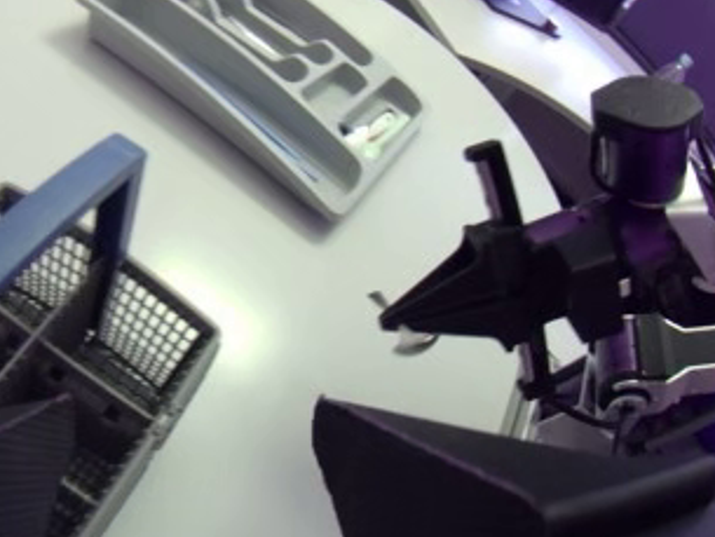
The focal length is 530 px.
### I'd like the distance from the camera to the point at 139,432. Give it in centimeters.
24.3

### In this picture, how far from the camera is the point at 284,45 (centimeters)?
62.1

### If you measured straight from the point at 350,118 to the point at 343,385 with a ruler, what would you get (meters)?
0.310

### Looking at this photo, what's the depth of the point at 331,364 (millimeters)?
434

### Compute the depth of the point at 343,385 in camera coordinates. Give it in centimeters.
43.0

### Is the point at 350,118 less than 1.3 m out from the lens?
yes

